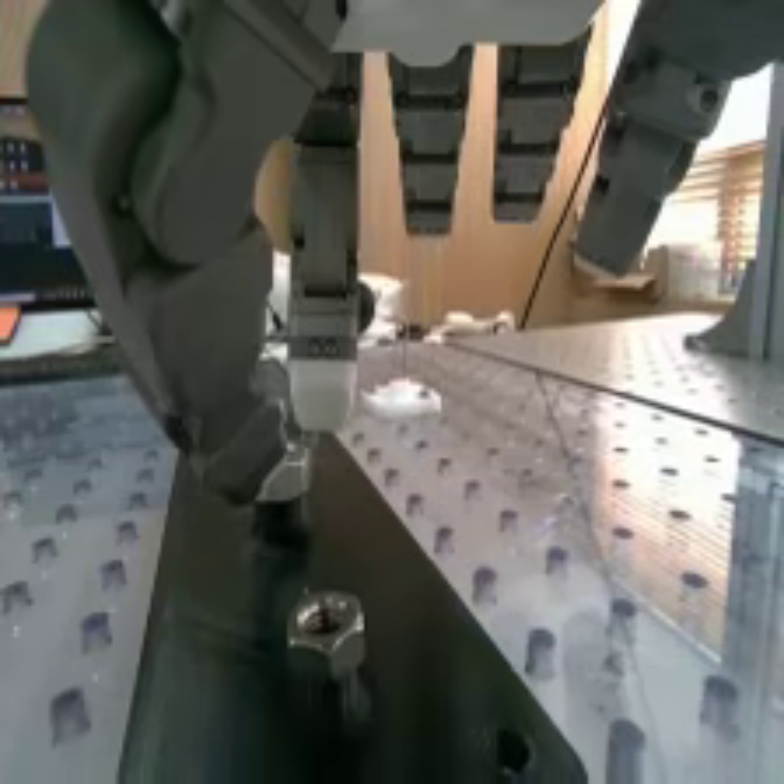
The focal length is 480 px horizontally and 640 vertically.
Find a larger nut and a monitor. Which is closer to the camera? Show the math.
Larger nut: at (323, 631), depth ~ 8.4 cm
Monitor: at (40, 264), depth ~ 95.0 cm
Depths: 8.4 < 95.0
Closer to the camera: larger nut
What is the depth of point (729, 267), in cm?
241.9
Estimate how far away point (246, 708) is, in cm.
8.7
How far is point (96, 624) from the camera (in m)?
0.122
